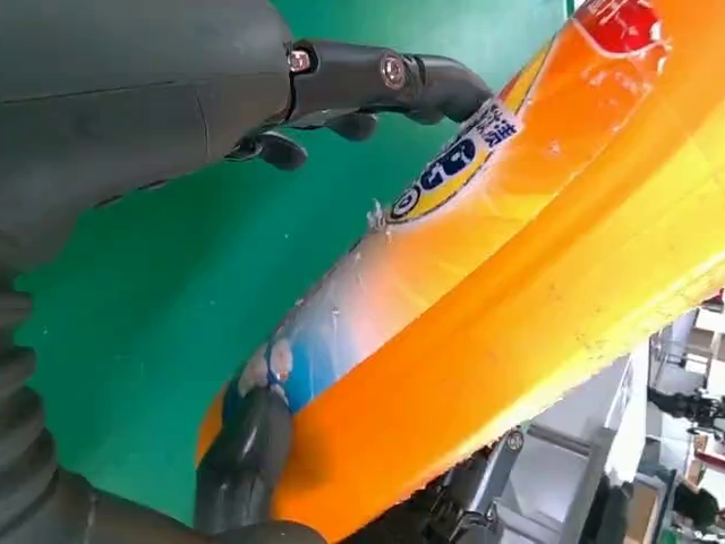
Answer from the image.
In terms of depth, which comes first from the camera: the surface at 373,152 or the surface at 107,443?
The surface at 107,443
In terms of depth, which comes first from the camera: the surface at 77,430 or the surface at 391,149?
The surface at 77,430
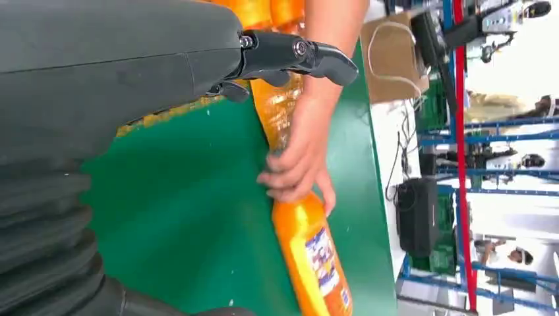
In terms of depth, which comes first from the camera: the surface at 285,116 or the surface at 295,162?
The surface at 295,162
In terms of depth, which comes first from the camera: the surface at 316,268 or the surface at 113,205?
The surface at 113,205
